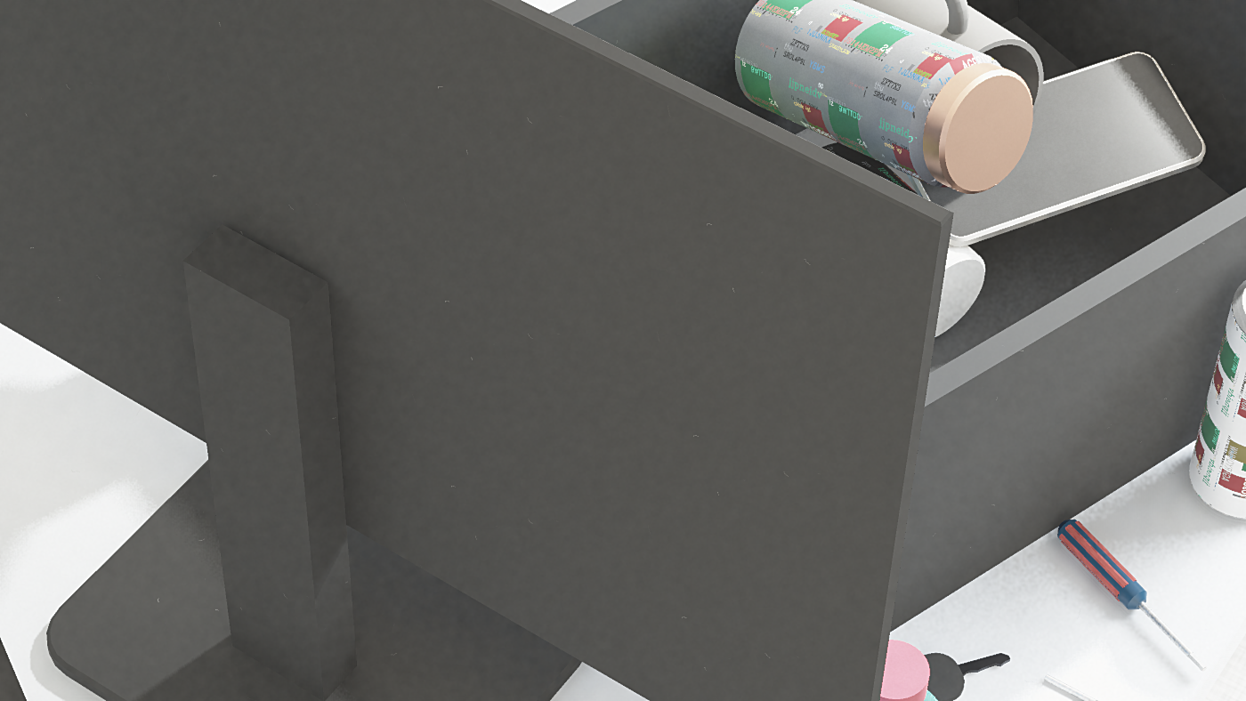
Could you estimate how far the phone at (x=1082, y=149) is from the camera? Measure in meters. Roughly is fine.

The phone at (x=1082, y=149) lies at roughly 1.6 m from the camera.

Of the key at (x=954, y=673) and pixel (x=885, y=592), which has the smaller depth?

Out of the key at (x=954, y=673) and pixel (x=885, y=592), closest to the camera is pixel (x=885, y=592).

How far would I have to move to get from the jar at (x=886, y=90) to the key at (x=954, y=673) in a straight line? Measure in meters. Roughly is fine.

The jar at (x=886, y=90) and the key at (x=954, y=673) sit about 0.3 m from each other.

